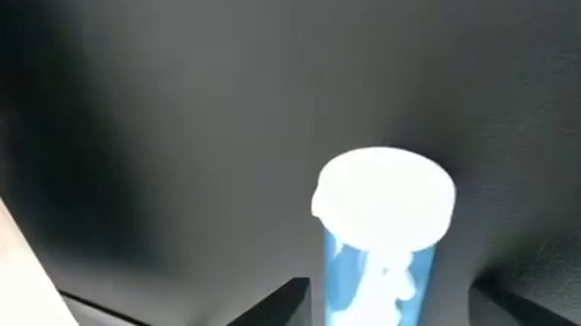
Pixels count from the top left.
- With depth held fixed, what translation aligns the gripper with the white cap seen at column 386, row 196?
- Left 0.003 meters and up 0.028 meters
